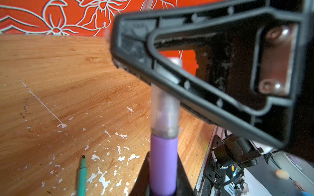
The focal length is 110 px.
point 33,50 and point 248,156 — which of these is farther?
point 33,50

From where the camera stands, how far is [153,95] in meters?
0.06

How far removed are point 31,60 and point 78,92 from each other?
0.543 ft

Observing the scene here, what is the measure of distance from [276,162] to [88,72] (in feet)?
3.18

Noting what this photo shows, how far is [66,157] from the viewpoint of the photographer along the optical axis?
23.3cm

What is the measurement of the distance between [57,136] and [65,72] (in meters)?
0.20

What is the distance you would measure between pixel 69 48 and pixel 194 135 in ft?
1.92

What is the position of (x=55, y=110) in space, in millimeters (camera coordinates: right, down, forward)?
(-264, 39, 278)

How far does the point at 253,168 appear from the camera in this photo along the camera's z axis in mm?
470

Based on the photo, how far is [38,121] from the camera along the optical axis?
0.25 metres

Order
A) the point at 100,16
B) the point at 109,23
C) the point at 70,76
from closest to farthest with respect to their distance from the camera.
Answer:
the point at 70,76 < the point at 100,16 < the point at 109,23

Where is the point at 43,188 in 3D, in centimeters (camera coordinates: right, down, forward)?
(-20.6, 15.7, 19.6)

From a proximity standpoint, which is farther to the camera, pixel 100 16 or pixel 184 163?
pixel 100 16

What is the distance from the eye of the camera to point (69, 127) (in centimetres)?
26.9

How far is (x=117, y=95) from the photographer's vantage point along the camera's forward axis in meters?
0.39

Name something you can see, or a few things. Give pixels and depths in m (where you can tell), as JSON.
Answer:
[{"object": "green pen", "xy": [81, 175], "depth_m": 0.218}, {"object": "cap", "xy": [164, 110]}]

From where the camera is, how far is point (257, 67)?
0.171 ft

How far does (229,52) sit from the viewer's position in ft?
0.20
